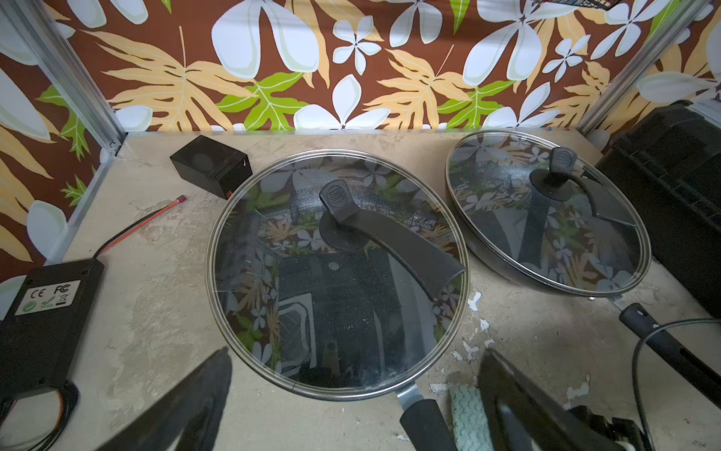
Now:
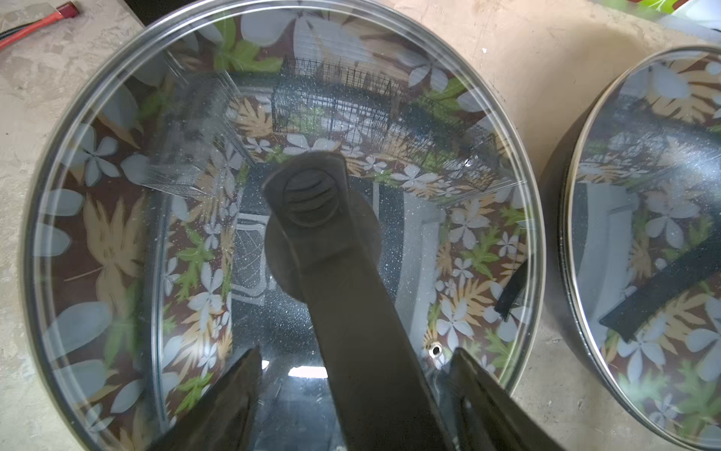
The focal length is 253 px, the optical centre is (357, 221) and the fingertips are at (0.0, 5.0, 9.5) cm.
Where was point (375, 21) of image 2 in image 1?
[342, 155]
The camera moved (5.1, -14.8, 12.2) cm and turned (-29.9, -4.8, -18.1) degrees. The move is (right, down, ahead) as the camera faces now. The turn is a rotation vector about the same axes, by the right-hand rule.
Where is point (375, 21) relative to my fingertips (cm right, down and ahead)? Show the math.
In image 1: (342, 155)
Lens distortion: small
Corrected for the turn = (342, 155) rotated by (29.9, 4.8, 18.1) degrees = (417, -24)
Shift in y = -24 - 21 = -45 px
Pixels from centre = -24 - 221 = -245 px
Depth = (focal length * move down - pixels from centre * move ahead) / shift = (253 * (-14.8) - (-245) * 12.2) / (-45) = (-3744.4 - (-2989)) / (-45) = -755.4 / (-45) = 16.8 cm
Right of the camera ~ 1.2 cm
Down from the camera ~ -12.5 cm
From the fingertips = (right, down, depth) - fingertips = (1.2, -12.5, 16.8) - (0.0, 5.0, 9.5) = (1.2, -17.5, 7.3) cm
Between the fingers? no
